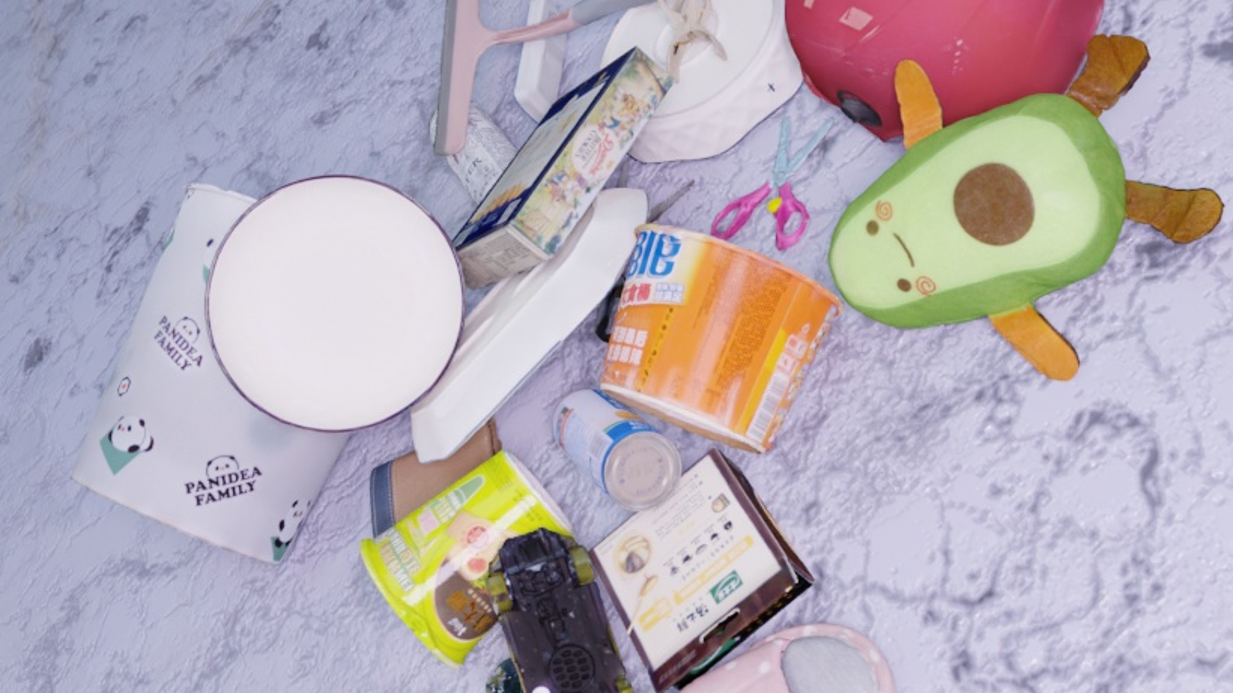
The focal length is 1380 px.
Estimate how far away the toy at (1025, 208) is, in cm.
86.8
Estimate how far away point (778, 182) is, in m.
1.04
